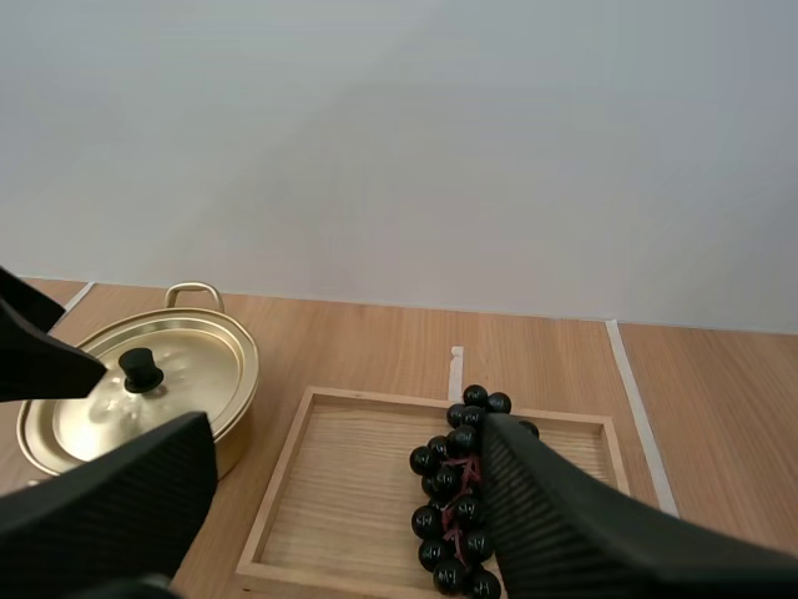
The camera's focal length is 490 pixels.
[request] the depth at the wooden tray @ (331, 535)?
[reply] It's 33.8 cm away.
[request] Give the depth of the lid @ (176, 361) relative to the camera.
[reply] Maybe 37.9 cm.
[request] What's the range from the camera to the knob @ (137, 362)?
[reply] The knob @ (137, 362) sits about 34.4 cm away.
